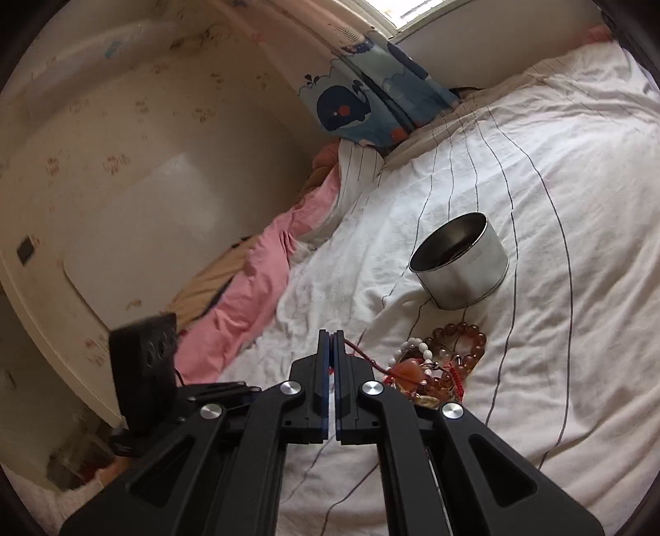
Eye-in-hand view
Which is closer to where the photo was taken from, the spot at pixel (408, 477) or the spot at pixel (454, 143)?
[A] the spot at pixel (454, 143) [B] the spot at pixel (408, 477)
B
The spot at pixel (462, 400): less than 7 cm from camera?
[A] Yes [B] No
B
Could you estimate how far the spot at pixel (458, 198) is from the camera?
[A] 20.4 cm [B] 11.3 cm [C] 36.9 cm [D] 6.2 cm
C
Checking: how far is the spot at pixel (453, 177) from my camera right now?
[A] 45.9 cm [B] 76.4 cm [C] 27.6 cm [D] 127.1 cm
A
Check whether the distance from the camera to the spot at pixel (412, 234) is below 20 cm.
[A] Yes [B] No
B
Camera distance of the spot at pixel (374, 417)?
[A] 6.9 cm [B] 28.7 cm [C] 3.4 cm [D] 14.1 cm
A
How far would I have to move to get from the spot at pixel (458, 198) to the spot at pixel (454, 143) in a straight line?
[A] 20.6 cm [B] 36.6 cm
B
